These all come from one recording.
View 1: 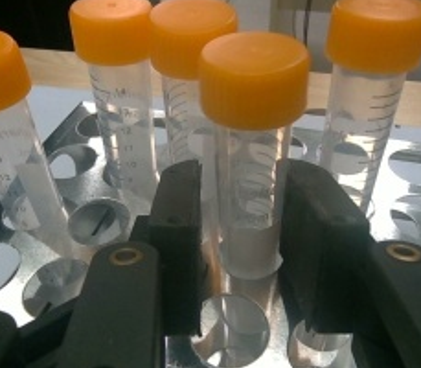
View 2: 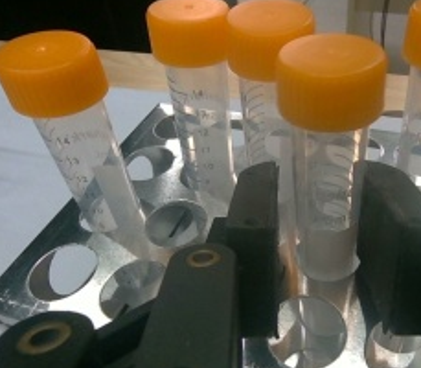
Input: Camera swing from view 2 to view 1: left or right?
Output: Right
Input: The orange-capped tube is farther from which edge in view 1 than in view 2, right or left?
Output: Right
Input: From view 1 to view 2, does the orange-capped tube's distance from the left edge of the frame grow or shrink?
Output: Grow
